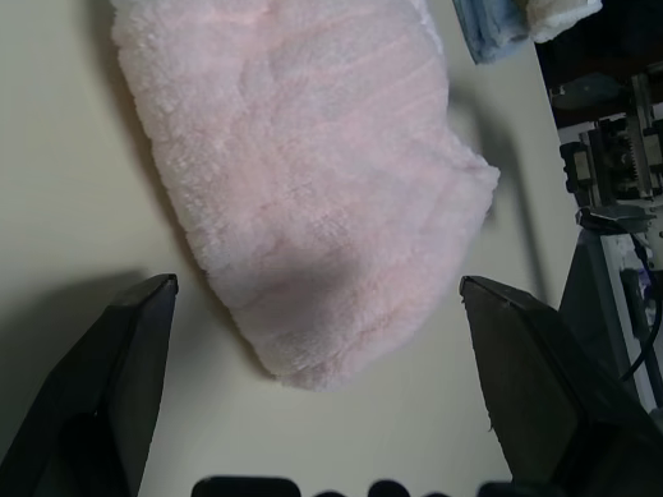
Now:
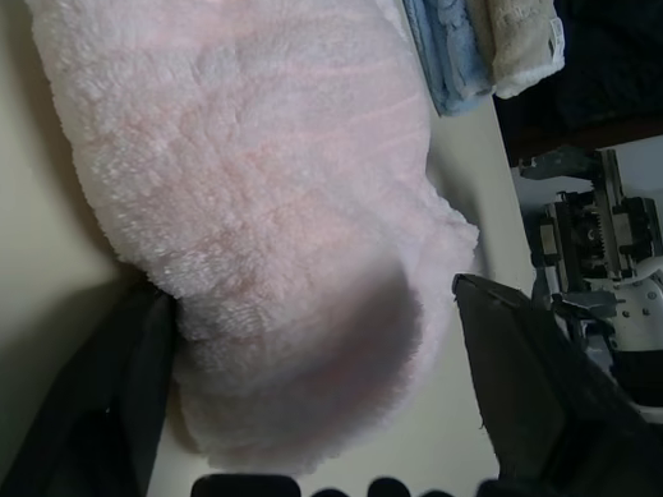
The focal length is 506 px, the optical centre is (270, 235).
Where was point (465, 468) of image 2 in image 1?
hidden
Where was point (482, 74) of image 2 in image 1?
[516, 20]
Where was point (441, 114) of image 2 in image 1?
[477, 62]
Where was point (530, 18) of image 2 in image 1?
out of view
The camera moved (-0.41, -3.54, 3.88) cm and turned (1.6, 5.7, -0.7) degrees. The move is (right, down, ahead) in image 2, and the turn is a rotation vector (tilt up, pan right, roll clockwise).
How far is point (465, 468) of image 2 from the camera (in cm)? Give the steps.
In image 1: hidden, so can't triangulate
Depth ≈ 32.8 cm
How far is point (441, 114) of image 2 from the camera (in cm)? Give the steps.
In image 1: (477, 62)
Lens distortion: small
Corrected for the turn = (477, 62) rotated by (-1.6, -5.7, 0.7) degrees = (421, 85)
Parallax in y = 85 - 114 = -29 px
Pixels from centre = 85 - 235 = -150 px
Depth = (focal length × move down - pixels from centre × move ahead) / parallax = (506 × (-3.54) - (-150) × 3.88) / (-29) = (-1791.24 - (-582)) / (-29) = -1209.24 / (-29) = 41.7 cm
